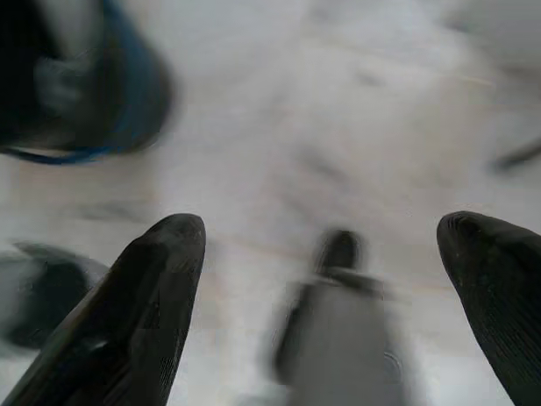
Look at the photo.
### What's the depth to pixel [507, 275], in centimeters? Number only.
7.0

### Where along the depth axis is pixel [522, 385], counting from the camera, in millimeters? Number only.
67

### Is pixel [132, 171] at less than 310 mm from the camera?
No.

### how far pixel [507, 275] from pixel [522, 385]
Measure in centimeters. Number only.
2.0

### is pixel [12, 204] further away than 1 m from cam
No.

